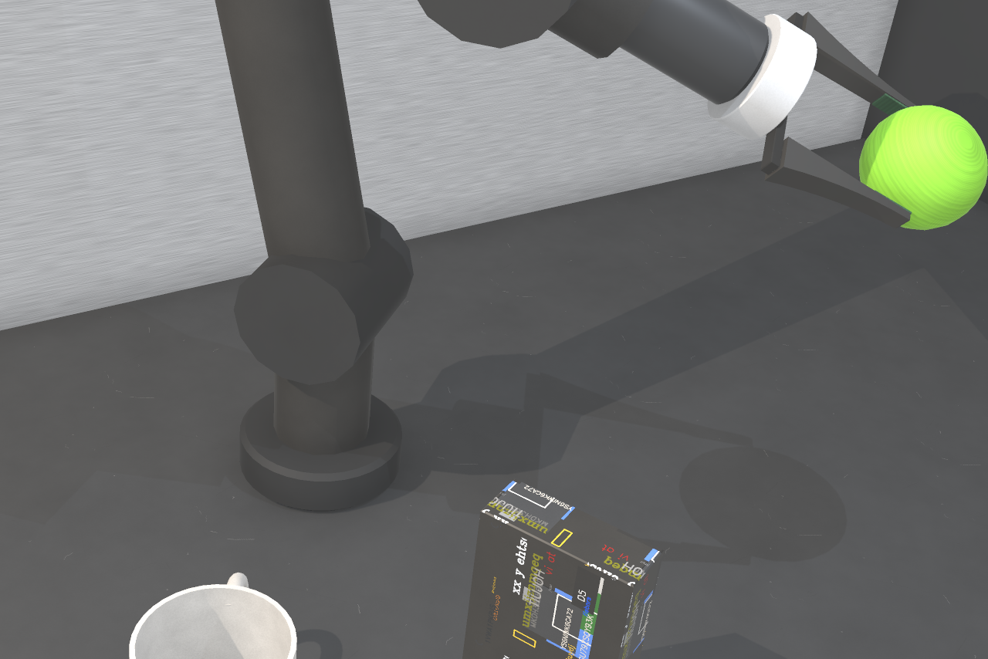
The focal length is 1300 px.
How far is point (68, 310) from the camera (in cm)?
113.0
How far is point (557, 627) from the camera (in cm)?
71.8
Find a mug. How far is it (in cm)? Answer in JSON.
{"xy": [215, 625], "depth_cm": 76.7}
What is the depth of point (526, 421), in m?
1.064
